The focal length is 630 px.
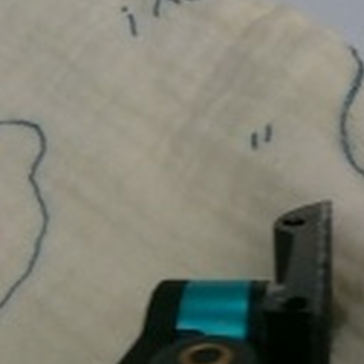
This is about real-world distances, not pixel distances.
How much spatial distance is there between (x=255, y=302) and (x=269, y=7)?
3.57 inches

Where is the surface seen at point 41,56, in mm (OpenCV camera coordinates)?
(-30, -28, 157)

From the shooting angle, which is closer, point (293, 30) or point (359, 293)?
point (359, 293)

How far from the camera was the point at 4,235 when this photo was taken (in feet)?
0.439

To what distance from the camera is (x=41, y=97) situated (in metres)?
0.151

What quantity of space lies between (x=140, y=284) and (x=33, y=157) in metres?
0.040

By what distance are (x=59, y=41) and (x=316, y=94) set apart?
0.063 meters

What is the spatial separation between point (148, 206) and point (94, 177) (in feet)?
0.047

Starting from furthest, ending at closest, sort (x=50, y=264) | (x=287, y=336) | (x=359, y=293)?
1. (x=50, y=264)
2. (x=359, y=293)
3. (x=287, y=336)

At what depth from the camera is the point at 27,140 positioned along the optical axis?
14.5cm

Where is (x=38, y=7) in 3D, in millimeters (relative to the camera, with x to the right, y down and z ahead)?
(-33, -42, 166)

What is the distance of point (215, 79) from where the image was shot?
0.462 ft

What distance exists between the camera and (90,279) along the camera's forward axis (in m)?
0.124

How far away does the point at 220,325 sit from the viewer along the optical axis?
76 mm

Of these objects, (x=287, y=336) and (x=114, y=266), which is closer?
(x=287, y=336)

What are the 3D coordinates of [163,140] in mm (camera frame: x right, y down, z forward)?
(-3, -9, 136)

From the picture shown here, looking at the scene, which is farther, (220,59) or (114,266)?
(220,59)

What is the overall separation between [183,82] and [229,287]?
0.072 meters

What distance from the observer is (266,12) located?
147 millimetres

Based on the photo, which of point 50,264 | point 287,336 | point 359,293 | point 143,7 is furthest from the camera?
point 143,7

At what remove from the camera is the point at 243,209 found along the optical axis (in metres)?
0.122

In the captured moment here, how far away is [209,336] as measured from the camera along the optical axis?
71 mm

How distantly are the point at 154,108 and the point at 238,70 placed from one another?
0.065ft
